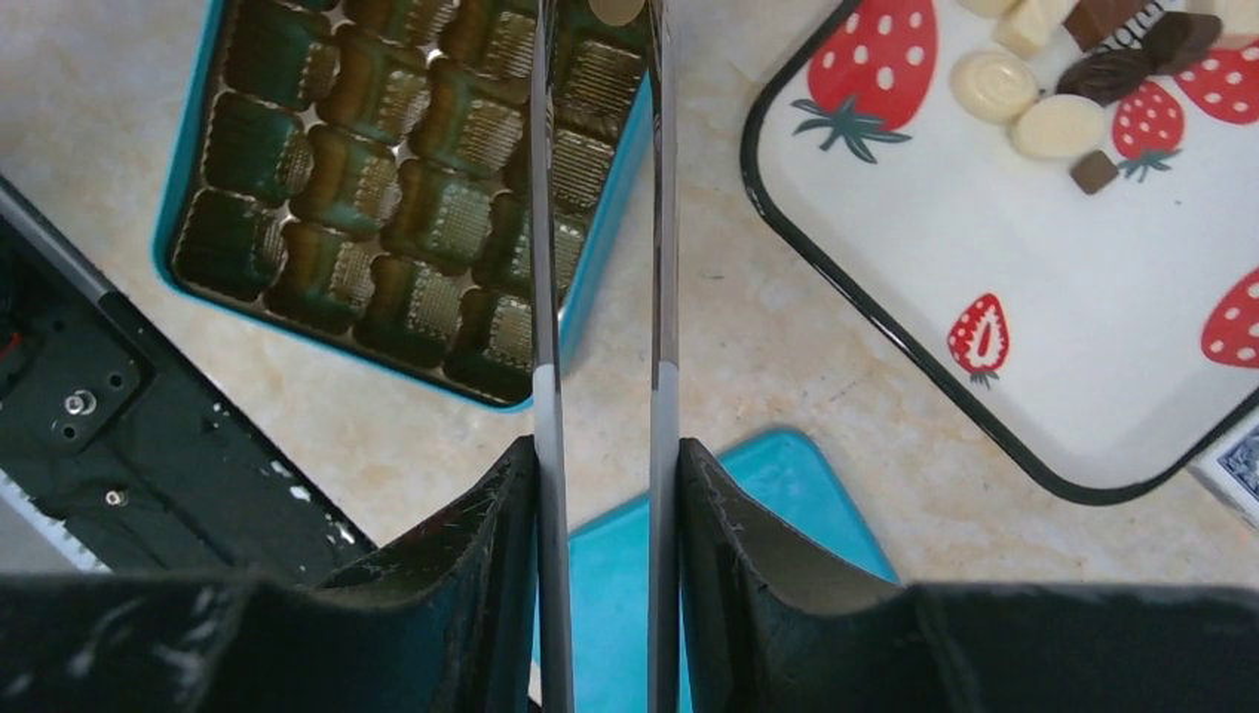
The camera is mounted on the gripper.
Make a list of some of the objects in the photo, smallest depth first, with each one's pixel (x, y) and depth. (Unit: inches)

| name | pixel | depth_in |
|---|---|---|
| brown chocolate | [1176, 42] | 10.8 |
| brown chocolate | [1103, 77] | 11.0 |
| white chocolate | [1057, 127] | 11.2 |
| white chocolate | [993, 86] | 11.3 |
| brown chocolate | [1094, 171] | 11.6 |
| blue compartment box | [346, 176] | 11.9 |
| white strawberry tray | [1103, 340] | 12.1 |
| blue plastic lid | [784, 471] | 12.7 |

